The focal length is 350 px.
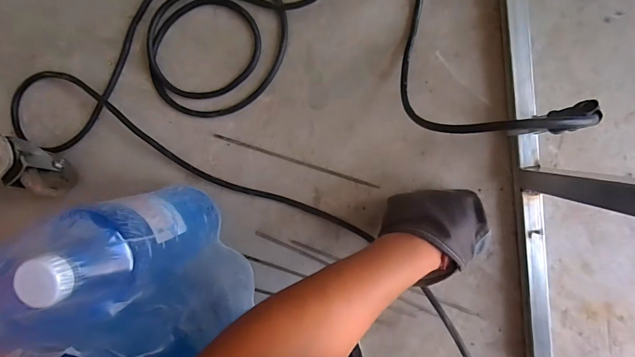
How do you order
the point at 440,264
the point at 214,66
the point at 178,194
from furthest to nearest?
the point at 214,66, the point at 178,194, the point at 440,264

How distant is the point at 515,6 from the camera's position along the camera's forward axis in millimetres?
434

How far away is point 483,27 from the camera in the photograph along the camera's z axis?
46.6 cm

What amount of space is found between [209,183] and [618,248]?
22.38 inches

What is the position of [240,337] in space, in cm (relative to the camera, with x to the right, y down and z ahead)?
(-5.6, 11.6, 25.8)

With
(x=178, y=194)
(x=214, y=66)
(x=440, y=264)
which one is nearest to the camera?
(x=440, y=264)

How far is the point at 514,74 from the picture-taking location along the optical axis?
0.44 metres

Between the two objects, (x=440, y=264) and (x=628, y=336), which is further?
(x=628, y=336)

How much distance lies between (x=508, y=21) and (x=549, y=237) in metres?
0.29

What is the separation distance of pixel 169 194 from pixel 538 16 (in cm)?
52.1

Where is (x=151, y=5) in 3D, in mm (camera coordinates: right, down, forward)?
(-237, -246, 504)

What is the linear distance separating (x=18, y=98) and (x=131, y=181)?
0.21 metres

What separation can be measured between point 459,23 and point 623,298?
431 millimetres

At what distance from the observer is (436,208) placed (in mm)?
395

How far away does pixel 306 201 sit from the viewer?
51.2 cm

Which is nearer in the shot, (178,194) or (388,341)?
(178,194)

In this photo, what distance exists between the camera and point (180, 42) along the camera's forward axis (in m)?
0.51

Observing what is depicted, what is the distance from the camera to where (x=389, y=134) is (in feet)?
1.63

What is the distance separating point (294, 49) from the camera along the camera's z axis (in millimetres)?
493

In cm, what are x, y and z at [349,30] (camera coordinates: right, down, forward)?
(4.4, -20.4, 48.8)

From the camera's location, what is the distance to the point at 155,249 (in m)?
0.36

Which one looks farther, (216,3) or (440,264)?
(216,3)

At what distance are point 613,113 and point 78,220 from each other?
614 mm
